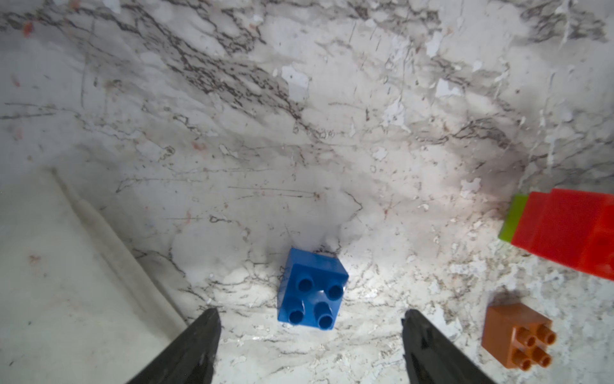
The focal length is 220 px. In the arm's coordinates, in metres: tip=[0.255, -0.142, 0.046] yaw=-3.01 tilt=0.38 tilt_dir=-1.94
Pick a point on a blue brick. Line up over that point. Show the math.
Blue brick: pixel (310, 296)
Spot straight below the gripper: (304, 297)
Gap right in the image ≈ 0.004 m
Gap up in the image ≈ -0.002 m
Image right, in the arm's axes = (cos(yaw), sin(yaw)) = (cos(-3.01), sin(-3.01)) = (-0.991, -0.131)
Image up, in the arm's axes = (-sin(yaw), cos(yaw)) = (0.131, -0.991)
Move = gap right * image right + gap up * image up = 0.004 * (-0.991, -0.131) + (-0.002) * (0.131, -0.991) = (-0.004, 0.001) m
Target = tip + move = (0.255, -0.142) + (-0.004, 0.001) = (0.251, -0.141) m
Distance to move = sqrt((-0.004)^2 + 0.001^2) = 0.004 m
Lined up before the move (within 0.02 m)? 0.004 < 0.02, so yes
